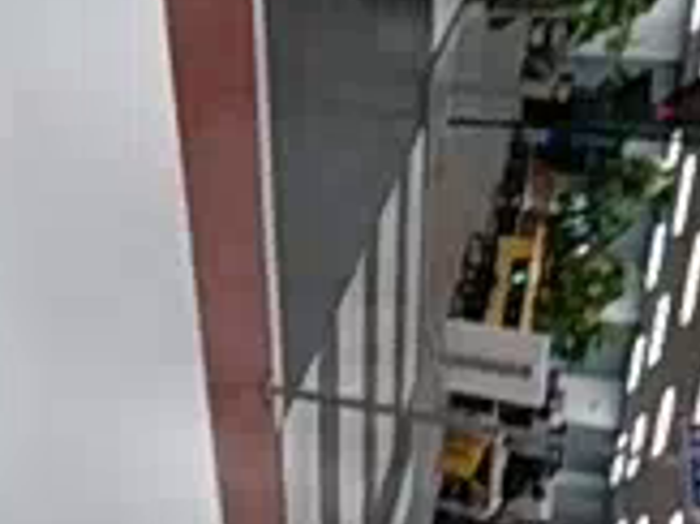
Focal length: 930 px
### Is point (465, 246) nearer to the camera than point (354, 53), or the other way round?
point (354, 53)

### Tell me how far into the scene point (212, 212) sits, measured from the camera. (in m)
3.04

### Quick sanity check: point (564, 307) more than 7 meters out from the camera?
Yep.

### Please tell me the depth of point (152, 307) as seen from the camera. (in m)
0.57

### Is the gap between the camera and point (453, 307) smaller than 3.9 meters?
Nope.

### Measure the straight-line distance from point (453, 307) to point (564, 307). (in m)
1.88

